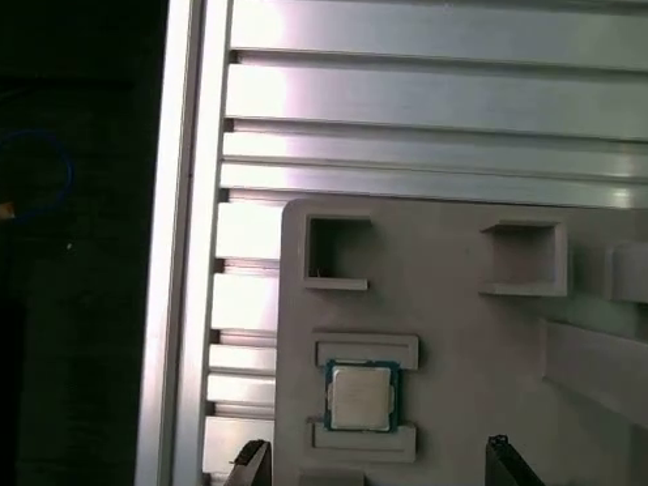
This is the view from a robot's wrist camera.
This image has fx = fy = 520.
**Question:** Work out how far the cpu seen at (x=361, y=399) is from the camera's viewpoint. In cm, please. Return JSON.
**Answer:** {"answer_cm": 26.5}

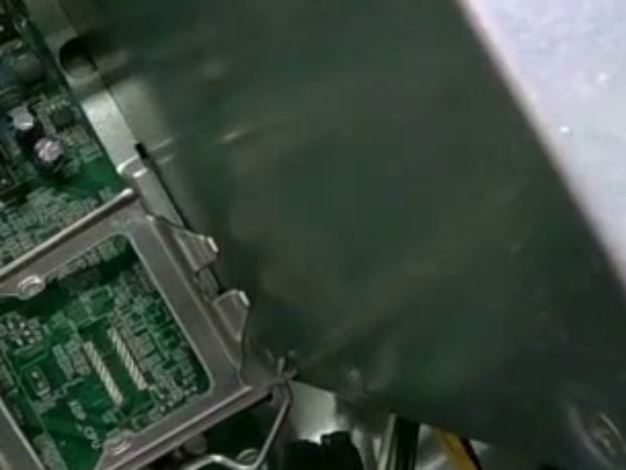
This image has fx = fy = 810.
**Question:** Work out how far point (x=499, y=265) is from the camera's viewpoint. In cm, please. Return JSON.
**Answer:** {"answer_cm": 6.4}

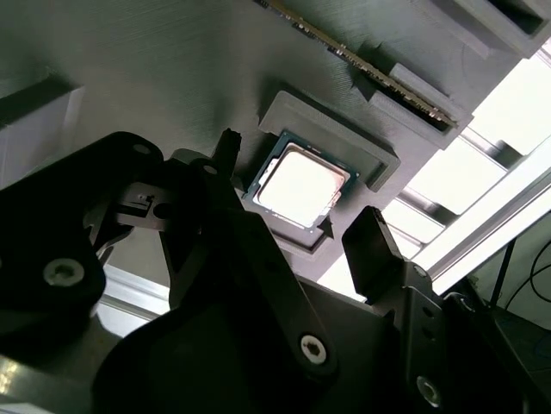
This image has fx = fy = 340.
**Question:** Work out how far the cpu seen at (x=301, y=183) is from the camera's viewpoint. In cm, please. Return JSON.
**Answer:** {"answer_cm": 14.3}

